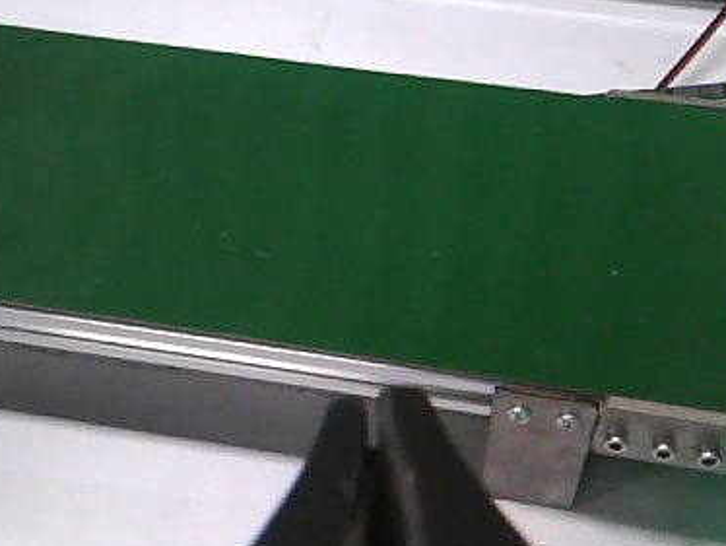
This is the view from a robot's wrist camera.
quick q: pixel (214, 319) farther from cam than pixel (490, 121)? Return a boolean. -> False
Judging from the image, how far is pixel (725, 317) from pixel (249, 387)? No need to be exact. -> Approximately 16 cm.
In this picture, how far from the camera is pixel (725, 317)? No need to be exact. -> Approximately 33 cm.
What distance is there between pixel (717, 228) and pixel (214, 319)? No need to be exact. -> Approximately 19 cm.
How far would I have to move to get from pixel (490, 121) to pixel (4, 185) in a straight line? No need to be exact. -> Approximately 19 cm.
